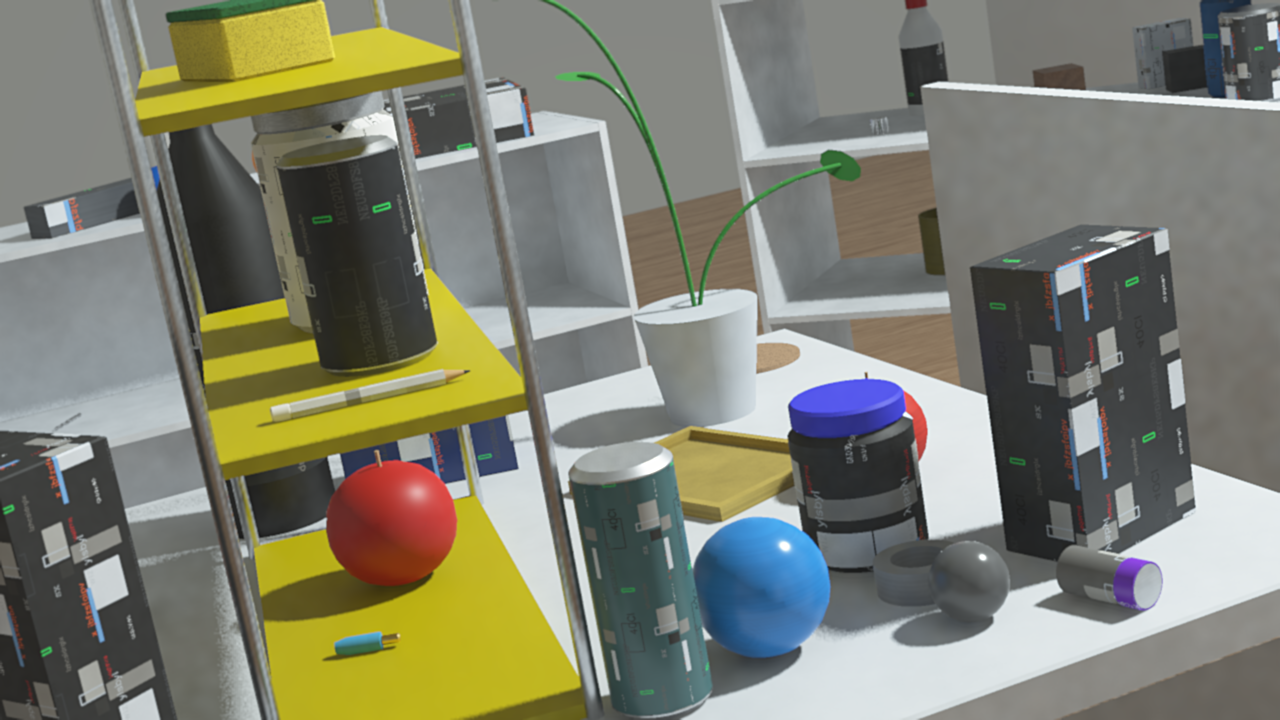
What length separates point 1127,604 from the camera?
984mm

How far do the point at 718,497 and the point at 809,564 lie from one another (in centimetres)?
28.6

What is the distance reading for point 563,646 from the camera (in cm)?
107.2

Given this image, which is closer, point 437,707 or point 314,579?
point 437,707

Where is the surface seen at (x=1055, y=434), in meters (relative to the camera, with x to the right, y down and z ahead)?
(0.228, 0.041, 1.041)

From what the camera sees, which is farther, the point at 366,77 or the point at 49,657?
the point at 366,77

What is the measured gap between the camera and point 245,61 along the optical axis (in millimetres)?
994

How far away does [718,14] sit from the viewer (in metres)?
2.441

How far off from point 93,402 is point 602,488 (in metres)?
1.688

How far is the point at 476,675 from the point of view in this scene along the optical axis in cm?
103.3

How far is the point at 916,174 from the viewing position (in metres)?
5.881

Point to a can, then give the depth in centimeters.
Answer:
(641,580), 93.4 centimeters

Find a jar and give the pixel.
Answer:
(856, 471)

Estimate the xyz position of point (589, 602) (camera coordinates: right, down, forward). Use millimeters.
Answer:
(-30, 145, 1131)

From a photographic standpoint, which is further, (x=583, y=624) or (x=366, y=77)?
(x=583, y=624)

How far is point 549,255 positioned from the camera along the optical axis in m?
2.676

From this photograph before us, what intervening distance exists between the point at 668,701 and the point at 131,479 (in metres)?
1.715

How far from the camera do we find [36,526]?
0.790 metres

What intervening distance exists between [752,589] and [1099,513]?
0.214m
